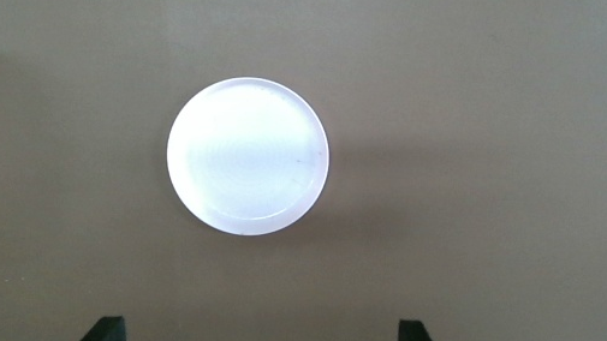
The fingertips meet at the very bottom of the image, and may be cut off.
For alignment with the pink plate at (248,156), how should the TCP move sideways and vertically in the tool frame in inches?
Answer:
left by 1.7, up by 0.8
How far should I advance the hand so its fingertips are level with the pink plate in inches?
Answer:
15.3
